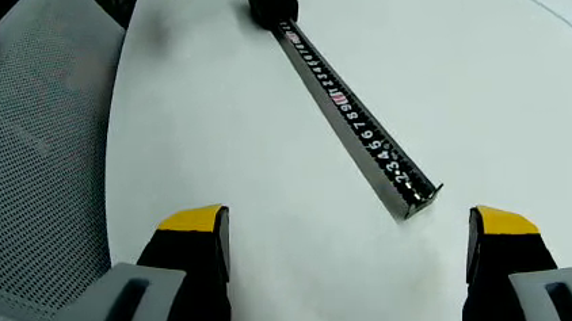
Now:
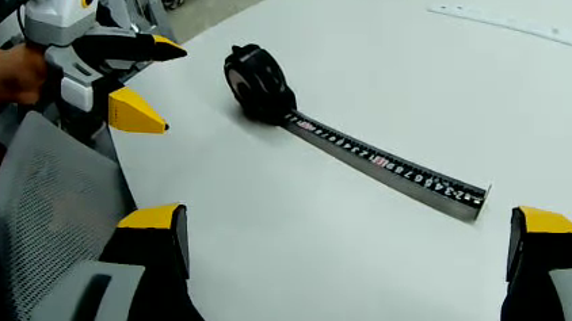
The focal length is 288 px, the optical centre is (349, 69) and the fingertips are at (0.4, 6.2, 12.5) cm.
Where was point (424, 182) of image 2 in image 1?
[371, 142]
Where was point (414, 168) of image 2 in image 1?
[369, 121]
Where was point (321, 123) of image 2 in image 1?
[308, 40]
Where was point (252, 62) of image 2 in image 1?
out of view
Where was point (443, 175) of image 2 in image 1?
[397, 144]
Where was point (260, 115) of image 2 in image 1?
[257, 16]
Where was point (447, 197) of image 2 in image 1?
[386, 173]
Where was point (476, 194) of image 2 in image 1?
[421, 186]
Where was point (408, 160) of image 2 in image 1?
[369, 109]
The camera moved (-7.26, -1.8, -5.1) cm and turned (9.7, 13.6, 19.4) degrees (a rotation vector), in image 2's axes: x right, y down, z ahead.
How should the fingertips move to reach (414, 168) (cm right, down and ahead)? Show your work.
Match in image 1: (369, 121)
Lens distortion: small
Corrected for the turn = (369, 121) rotated by (-9.7, -13.6, -19.4) degrees = (326, 175)
Shift in x = 326 − 414 = -88 px
Pixels from centre = 326 − 349 = -23 px
Depth = (focal length × move right − pixels from centre × move ahead) ÷ shift = (288 × (-7.26) − (-23) × (-5.1)) ÷ (-88) = (-2090.88 − 117.3) ÷ (-88) = -2208.18 ÷ (-88) = 25.1 cm
Right of the camera ≈ 6.0 cm
Down from the camera ≈ 9.2 cm
From the fingertips = (right, down, depth) − fingertips = (6.0, 9.2, 25.1) − (0.4, 6.2, 12.5) = (5.6, 3.0, 12.6) cm
Would the fingertips close on that exact spot? no
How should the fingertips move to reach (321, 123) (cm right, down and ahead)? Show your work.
Match in image 1: (308, 40)
Lens distortion: small
Corrected for the turn = (308, 40) rotated by (-9.7, -13.6, -19.4) degrees = (236, 116)
Shift in x = 236 − 321 = -85 px
Pixels from centre = 236 − 349 = -113 px
Depth = (focal length × move right − pixels from centre × move ahead) ÷ shift = (288 × (-7.26) − (-113) × (-5.1)) ÷ (-85) = (-2090.88 − 576.3) ÷ (-85) = -2667.18 ÷ (-85) = 31.4 cm
Right of the camera = (x − centre x) × depth ÷ focal length = (321 − 349) × 31.4 ÷ 288 = -3.1 cm
Down from the camera = (y − centre y) × depth ÷ focal length = (123 − 69) × 31.4 ÷ 288 = 5.9 cm
From the fingertips = (right, down, depth) − fingertips = (-3.1, 5.9, 31.4) − (0.4, 6.2, 12.5) = (-3.5, -0.3, 18.9) cm
Would the fingertips close on that exact spot? no
